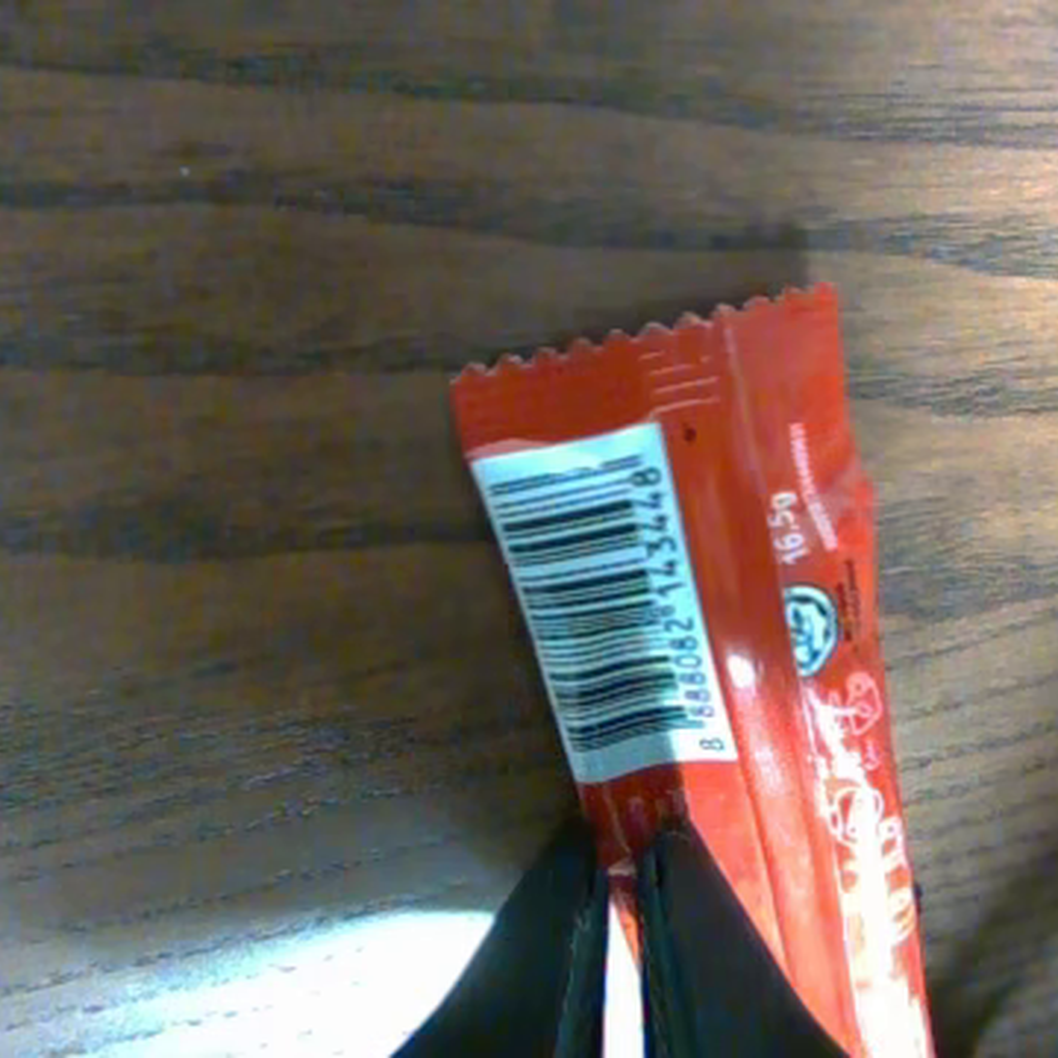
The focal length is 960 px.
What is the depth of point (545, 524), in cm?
8.2
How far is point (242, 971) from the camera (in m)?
0.09
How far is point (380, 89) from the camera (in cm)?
7.1
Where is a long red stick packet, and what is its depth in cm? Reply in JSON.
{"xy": [656, 442], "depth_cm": 8.1}
